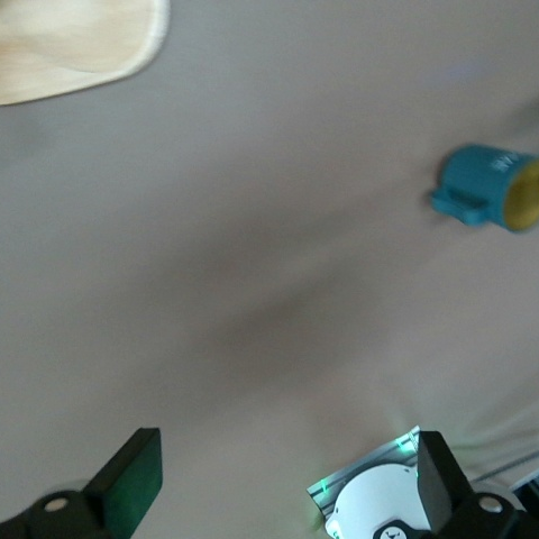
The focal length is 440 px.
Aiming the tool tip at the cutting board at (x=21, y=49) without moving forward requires 238 mm left and 232 mm up.
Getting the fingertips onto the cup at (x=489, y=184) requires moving 182 mm right, 128 mm up and 288 mm forward.
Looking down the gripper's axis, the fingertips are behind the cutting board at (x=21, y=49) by 217 mm.
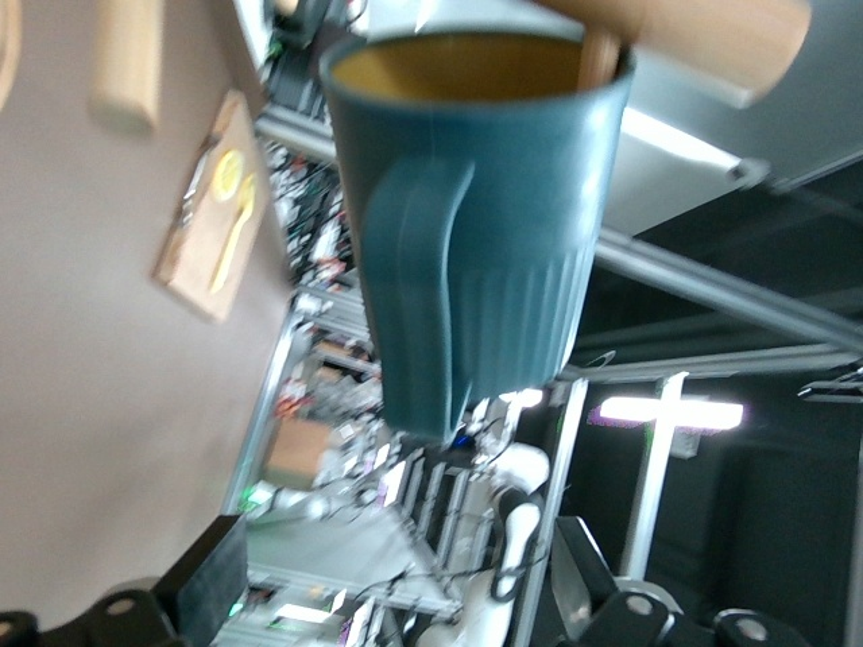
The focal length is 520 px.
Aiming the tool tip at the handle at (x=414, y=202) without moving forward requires 5 mm right and 97 mm up.
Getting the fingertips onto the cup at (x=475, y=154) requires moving 21 mm right, 110 mm up and 17 mm back.
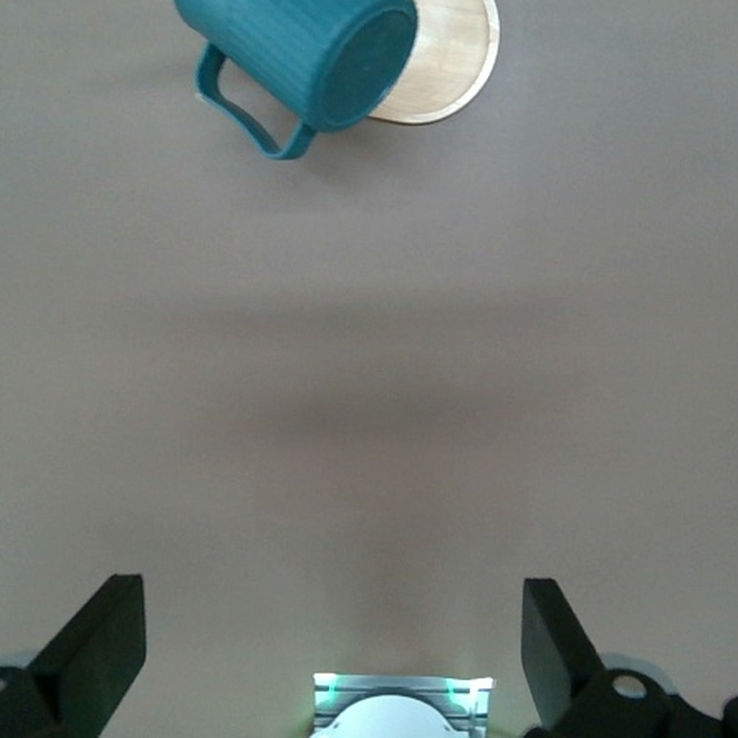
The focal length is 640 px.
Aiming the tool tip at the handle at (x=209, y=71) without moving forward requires 103 mm left and 223 mm up.
